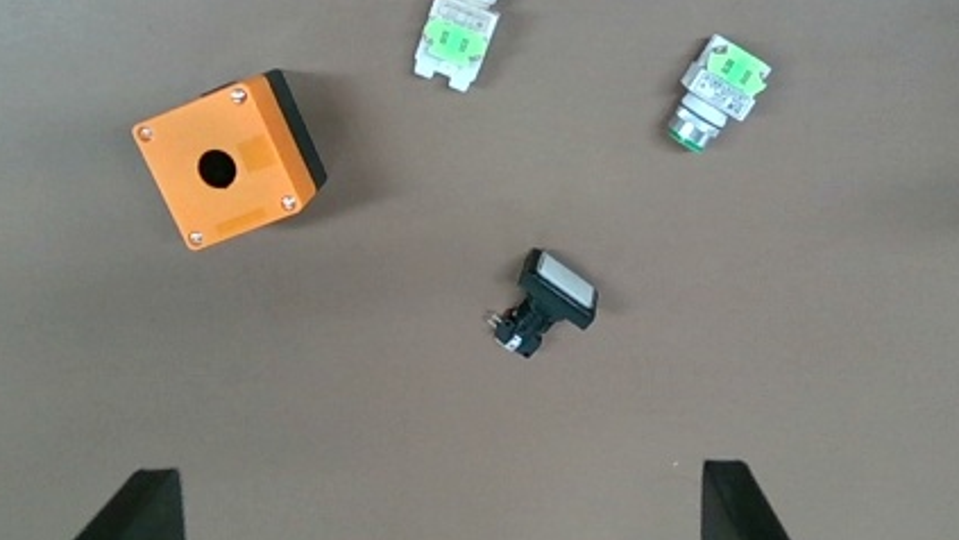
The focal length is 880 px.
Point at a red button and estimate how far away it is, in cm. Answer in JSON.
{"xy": [456, 19], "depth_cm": 49.1}
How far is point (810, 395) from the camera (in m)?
0.565
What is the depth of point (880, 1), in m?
0.506
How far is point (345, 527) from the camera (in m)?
0.600
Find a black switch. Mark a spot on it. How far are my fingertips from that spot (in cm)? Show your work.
Where the fingertips would meet: pixel (448, 485), depth ≈ 16.4 cm
Black switch: pixel (540, 300), depth ≈ 52.4 cm
Ahead = object depth − fingertip depth = 52.4 − 16.4 = 36.0 cm
Right of the fingertips ≈ 3.2 cm
Down from the fingertips ≈ 2.6 cm
Distance = √(ahead² + right² + down²) = √(36.0² + 3.2² + 2.6²) = 36.2 cm
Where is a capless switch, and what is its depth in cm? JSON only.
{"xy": [719, 89], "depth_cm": 49.4}
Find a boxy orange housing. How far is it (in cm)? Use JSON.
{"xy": [232, 159], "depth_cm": 49.4}
